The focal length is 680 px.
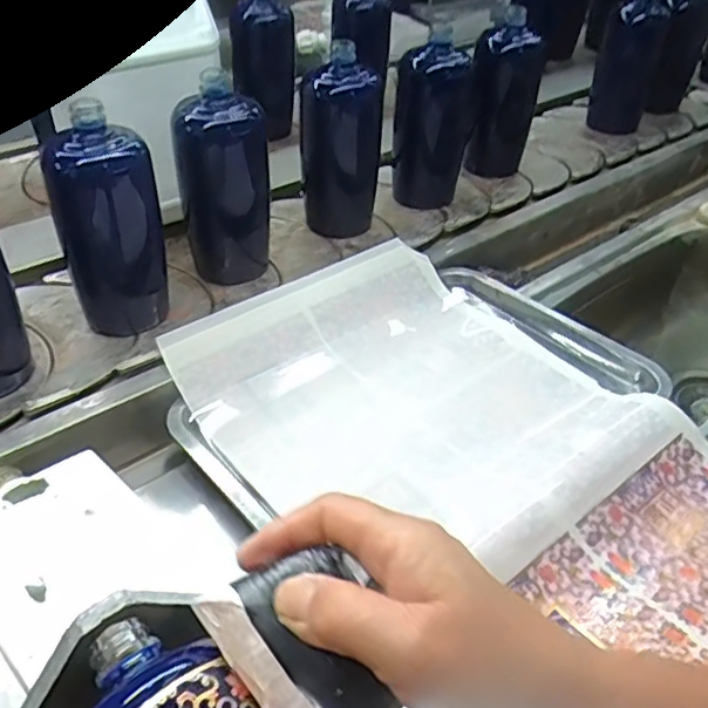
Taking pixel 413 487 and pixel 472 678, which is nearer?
pixel 472 678

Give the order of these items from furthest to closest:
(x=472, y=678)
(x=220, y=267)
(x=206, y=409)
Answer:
(x=220, y=267) → (x=206, y=409) → (x=472, y=678)

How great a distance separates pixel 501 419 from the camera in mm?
537

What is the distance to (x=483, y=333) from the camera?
622 millimetres

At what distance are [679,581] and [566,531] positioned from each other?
73mm

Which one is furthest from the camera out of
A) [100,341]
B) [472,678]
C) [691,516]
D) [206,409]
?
[100,341]

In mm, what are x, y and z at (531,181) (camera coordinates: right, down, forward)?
(231, -225, 887)

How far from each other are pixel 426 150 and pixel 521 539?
1.622 ft

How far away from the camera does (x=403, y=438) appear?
0.523 m

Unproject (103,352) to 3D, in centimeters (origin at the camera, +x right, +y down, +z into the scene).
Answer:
(-21.7, -0.2, 59.0)

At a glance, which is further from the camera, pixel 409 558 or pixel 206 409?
pixel 206 409

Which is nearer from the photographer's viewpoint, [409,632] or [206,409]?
[409,632]

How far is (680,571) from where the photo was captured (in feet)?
1.417

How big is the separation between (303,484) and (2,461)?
0.212 meters

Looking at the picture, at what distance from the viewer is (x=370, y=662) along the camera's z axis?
0.225 m

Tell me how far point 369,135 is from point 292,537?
52.5 centimetres

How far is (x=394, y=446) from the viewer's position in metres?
0.516

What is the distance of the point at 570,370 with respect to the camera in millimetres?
593

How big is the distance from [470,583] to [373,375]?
35.7 centimetres

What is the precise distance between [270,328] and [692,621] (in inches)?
14.85

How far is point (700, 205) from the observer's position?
881 millimetres

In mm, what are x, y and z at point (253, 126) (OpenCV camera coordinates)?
(-90, -204, 609)

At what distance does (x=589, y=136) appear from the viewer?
3.388 ft
